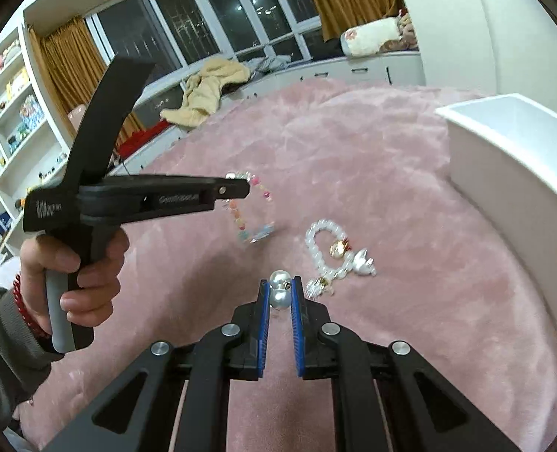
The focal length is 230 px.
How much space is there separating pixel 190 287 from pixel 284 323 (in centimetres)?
13.4

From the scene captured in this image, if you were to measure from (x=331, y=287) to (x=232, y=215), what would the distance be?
18.8 centimetres

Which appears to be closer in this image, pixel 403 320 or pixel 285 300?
pixel 285 300

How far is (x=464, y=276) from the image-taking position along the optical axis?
0.470 ft

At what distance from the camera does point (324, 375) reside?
0.202 ft

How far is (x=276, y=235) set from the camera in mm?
275

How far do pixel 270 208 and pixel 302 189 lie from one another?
2.09 inches

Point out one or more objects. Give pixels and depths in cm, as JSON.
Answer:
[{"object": "pearl earring", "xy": [280, 294], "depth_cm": 11.6}]

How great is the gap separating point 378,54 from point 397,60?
0.133m

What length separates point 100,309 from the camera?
0.127 meters

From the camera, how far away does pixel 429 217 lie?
0.669 ft

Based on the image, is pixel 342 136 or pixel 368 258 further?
pixel 342 136

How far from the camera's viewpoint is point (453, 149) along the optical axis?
19.2 cm

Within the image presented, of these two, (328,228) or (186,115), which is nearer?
(328,228)

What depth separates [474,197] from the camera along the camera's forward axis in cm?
18.2

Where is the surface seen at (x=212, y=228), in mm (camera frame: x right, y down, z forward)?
(-97, 4, 325)

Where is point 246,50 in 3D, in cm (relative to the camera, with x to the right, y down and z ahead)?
(-38.9, -211.8, 212.6)

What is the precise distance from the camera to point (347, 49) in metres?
1.150
